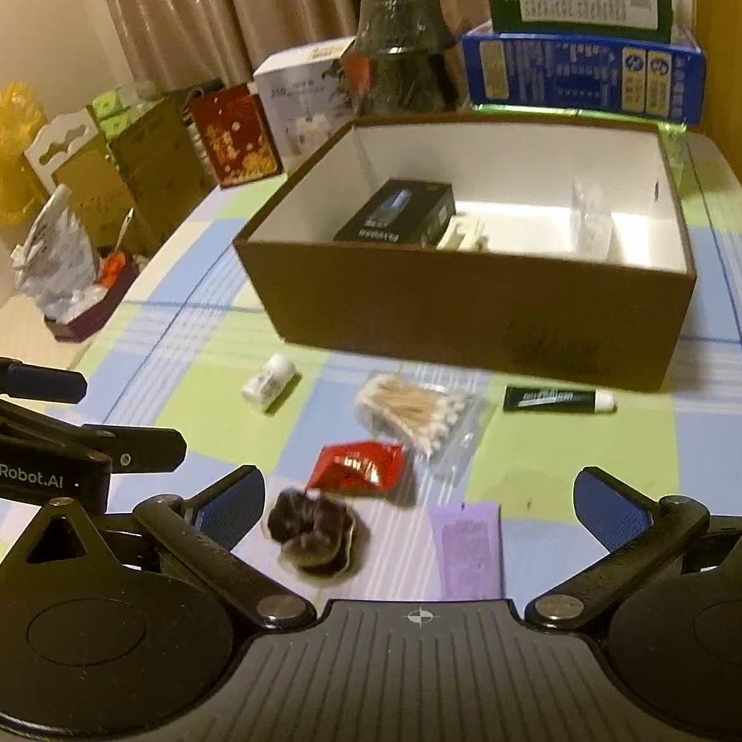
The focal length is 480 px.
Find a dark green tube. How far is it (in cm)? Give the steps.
Pixel: (557, 399)
Edges: (504, 398), (615, 401)
Apparent size = √((615 - 504)² + (401 - 398)²) = 111 px
Real size ≈ 8.4 cm
Distance from the camera = focal length × real size / apparent size = 480 × 8.4 / 111 = 36.3 cm
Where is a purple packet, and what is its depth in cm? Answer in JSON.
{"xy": [465, 545], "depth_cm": 27.9}
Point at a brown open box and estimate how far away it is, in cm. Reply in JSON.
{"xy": [472, 317], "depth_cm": 33.7}
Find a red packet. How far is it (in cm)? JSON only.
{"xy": [357, 466], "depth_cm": 30.6}
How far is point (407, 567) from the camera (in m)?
0.283
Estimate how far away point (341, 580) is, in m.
0.280
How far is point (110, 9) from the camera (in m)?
1.224
